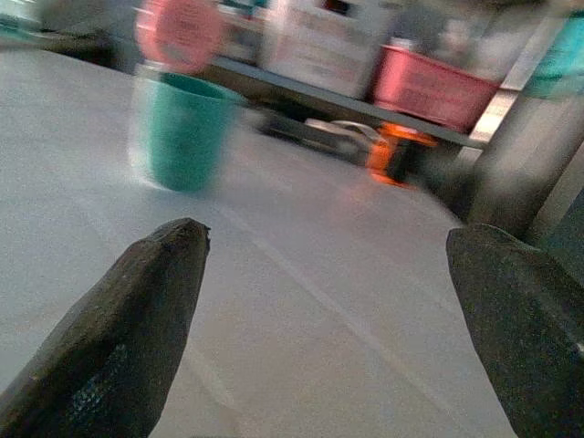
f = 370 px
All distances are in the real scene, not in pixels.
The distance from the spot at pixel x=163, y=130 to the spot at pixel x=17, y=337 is 188 millimeters.
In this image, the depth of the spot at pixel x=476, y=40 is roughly 868 millimeters.
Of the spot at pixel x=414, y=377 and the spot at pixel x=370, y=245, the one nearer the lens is the spot at pixel x=414, y=377.
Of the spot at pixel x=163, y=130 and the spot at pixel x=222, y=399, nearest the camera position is the spot at pixel x=222, y=399.
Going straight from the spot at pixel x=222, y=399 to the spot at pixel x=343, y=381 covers 68 millimeters.
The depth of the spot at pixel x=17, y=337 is 163 millimeters.
